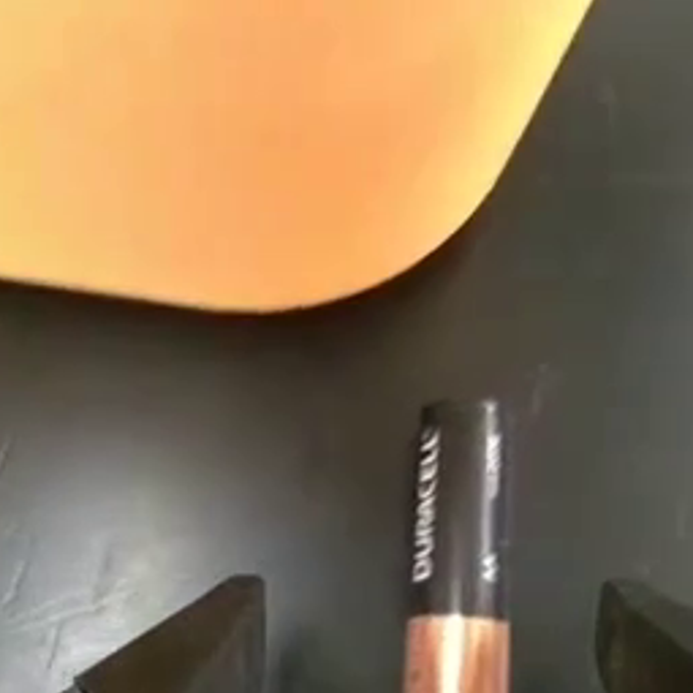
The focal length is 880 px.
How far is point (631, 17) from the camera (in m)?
0.18
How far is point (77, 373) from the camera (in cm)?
14.8
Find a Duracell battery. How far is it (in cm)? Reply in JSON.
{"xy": [457, 572], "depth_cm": 13.2}
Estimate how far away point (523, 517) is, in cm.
14.2
